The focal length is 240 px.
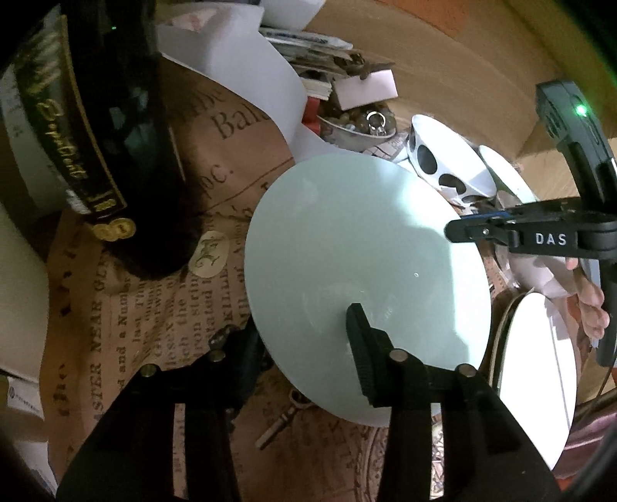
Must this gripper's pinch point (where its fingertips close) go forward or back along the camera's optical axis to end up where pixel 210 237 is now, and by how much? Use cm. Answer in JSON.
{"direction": "forward", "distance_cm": 2.3}

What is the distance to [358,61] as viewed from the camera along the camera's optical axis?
180 millimetres

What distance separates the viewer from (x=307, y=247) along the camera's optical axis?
5.12 inches

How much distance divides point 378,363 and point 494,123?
49.5 cm

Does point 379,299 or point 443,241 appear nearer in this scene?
point 379,299

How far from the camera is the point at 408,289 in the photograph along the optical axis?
0.488ft

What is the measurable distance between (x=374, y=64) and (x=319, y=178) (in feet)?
0.576

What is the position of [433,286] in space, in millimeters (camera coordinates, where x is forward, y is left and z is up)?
(150, -89, -27)

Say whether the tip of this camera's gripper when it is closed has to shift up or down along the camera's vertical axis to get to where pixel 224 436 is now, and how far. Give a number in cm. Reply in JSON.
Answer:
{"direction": "down", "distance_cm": 1.7}

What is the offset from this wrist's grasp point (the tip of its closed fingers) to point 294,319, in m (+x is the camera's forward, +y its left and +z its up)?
(-0.024, 0.006, 0.001)

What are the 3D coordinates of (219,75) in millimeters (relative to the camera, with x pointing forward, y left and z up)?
(107, 53, 103)

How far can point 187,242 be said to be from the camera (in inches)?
5.44

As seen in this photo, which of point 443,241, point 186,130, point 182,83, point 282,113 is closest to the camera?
point 182,83

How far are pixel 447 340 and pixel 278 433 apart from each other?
116 millimetres

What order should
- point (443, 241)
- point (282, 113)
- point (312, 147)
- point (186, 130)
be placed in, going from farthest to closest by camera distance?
1. point (312, 147)
2. point (443, 241)
3. point (282, 113)
4. point (186, 130)

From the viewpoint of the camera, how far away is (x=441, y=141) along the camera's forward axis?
0.886ft

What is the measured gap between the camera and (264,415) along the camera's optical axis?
0.097 m

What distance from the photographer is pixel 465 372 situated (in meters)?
0.062

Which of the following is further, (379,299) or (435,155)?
(435,155)

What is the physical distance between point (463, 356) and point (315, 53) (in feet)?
0.756

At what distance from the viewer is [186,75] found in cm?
8.2

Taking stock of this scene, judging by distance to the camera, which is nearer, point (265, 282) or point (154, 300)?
point (265, 282)

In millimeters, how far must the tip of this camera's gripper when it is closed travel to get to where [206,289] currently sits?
61

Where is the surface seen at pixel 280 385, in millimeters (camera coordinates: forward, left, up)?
(109, 14, -72)

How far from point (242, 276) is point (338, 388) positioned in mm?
85

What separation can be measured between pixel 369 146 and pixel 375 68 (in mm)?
90

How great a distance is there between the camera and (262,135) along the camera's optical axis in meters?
0.138
